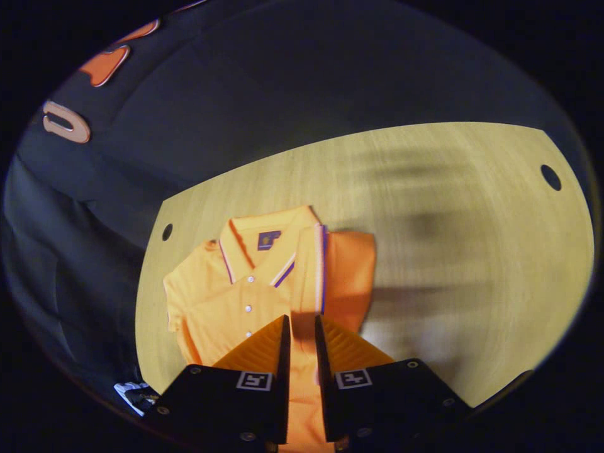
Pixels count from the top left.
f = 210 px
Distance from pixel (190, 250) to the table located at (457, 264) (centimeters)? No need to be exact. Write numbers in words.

Forty-three centimetres

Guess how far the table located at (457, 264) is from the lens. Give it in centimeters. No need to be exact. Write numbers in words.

Sixteen centimetres

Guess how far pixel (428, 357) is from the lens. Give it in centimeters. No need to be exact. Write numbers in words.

Thirteen centimetres

